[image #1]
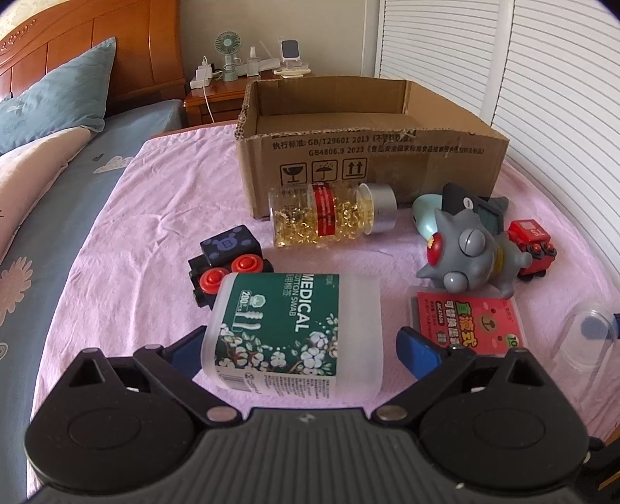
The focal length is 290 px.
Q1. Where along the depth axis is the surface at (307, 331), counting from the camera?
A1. 12.5 cm

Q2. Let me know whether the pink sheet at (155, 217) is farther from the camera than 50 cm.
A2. No

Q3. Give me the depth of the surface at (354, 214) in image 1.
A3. 20.2 cm

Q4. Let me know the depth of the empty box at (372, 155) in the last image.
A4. 21.2 cm

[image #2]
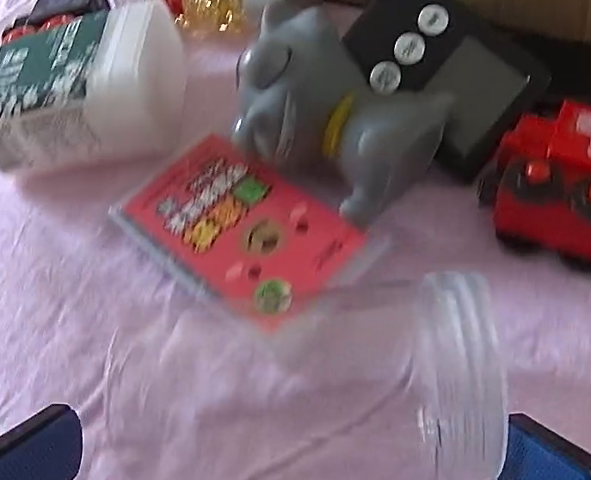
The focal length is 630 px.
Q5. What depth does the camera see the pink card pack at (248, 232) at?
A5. 20.9 cm

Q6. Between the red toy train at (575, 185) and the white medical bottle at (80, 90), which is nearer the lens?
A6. The red toy train

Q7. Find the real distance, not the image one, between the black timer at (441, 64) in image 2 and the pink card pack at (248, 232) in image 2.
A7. 9.0 cm

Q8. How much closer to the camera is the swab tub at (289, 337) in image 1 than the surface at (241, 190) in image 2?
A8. 9.6 cm

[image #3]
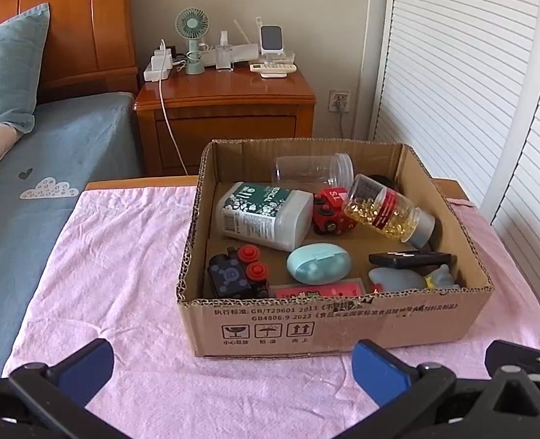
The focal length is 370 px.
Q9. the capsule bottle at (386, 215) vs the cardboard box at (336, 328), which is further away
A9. The capsule bottle

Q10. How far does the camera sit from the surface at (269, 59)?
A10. 106.1 cm

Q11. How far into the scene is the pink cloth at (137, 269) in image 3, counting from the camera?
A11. 36.7 cm

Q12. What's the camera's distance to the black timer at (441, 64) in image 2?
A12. 21.7 cm

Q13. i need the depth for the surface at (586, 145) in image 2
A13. 18.6 cm

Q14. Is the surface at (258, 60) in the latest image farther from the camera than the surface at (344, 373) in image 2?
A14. Yes

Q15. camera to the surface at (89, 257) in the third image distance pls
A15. 37.8 cm

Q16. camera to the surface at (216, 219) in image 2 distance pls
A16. 21.5 cm

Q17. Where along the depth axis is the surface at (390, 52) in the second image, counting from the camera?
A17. 22.1 cm

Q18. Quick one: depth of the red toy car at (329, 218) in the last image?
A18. 37.8 cm

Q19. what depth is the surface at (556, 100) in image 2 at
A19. 22.2 cm

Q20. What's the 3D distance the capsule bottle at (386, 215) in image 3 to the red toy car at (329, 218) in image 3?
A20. 6.0 cm

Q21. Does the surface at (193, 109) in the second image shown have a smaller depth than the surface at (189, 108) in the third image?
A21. Yes

